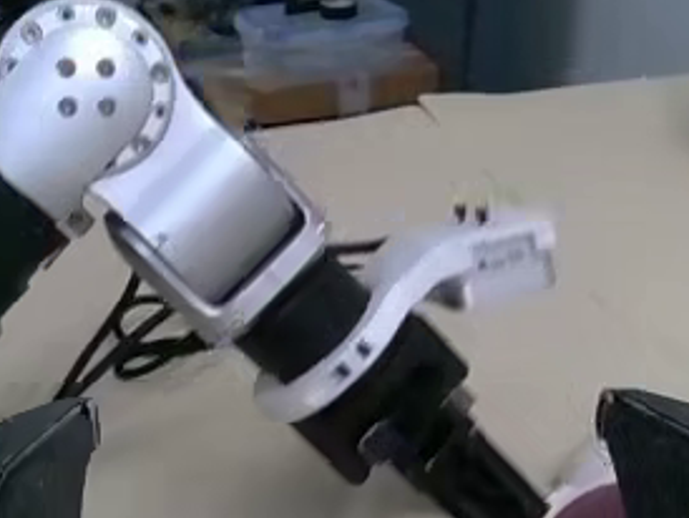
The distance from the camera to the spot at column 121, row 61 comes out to 30.3 centimetres.
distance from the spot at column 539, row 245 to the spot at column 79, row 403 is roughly 28.5 centimetres
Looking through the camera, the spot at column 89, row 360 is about 49.4 centimetres away.
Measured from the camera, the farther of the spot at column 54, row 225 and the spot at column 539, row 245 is the spot at column 539, row 245.
